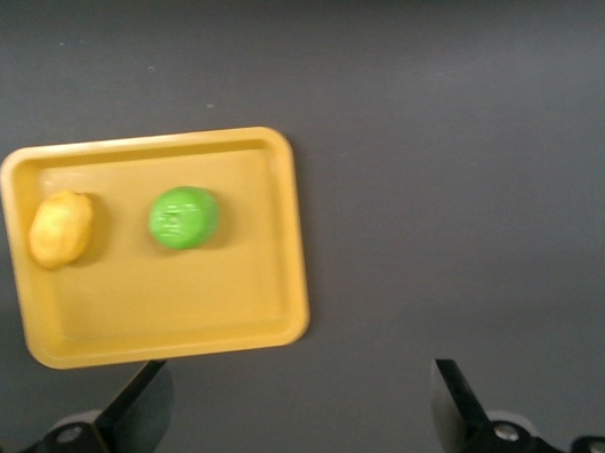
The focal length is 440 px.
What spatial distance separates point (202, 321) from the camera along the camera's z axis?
56.1 centimetres

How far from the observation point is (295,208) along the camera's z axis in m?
0.549

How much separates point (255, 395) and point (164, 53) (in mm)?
439

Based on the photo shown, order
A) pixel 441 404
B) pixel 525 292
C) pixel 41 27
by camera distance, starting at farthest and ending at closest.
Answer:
1. pixel 525 292
2. pixel 41 27
3. pixel 441 404

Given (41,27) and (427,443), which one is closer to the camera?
(41,27)

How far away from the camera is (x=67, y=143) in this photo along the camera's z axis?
0.533m

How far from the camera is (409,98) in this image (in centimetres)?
53.7

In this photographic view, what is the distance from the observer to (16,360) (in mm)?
562

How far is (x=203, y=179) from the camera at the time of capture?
54.3 cm

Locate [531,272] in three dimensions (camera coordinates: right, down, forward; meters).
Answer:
(0.302, 0.060, 0.568)

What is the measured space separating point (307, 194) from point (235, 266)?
126 millimetres

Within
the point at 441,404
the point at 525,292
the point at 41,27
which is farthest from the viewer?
the point at 525,292

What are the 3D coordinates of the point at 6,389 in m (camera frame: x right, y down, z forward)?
(-0.368, 0.203, 0.566)

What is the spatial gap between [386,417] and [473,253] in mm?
245

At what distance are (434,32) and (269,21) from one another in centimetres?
20.0

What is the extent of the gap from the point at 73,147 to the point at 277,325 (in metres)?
0.316

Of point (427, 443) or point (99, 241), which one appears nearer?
point (99, 241)

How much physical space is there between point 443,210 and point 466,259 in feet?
0.235

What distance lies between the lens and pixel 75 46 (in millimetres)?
520

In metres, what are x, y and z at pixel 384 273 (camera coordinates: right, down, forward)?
(0.105, 0.060, 0.562)

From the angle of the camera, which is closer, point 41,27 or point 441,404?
point 441,404

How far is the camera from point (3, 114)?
528mm

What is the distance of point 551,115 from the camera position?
0.545 meters
